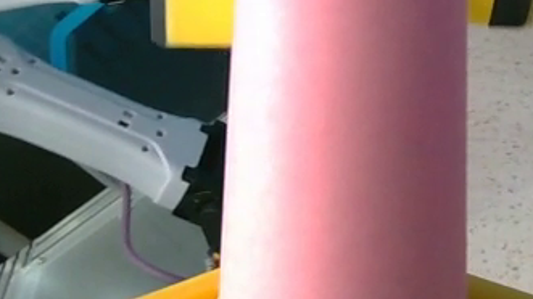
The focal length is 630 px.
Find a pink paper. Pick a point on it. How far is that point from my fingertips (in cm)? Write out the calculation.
Where the fingertips would meet: pixel (335, 294), depth ≈ 9.3 cm
Pink paper: pixel (343, 280), depth ≈ 5.3 cm
Forward = object depth - fingertip depth = 5.3 - 9.3 = -4.0 cm
Right of the fingertips ≈ 0.0 cm
Down from the fingertips ≈ -1.6 cm
Straight-line distance = sqrt(forward^2 + right^2 + down^2) = sqrt((-4.0)^2 + 0.0^2 + (-1.6)^2) = 4.3 cm
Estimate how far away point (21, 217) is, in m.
1.86
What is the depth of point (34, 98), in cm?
47.7
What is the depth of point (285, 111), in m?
0.06
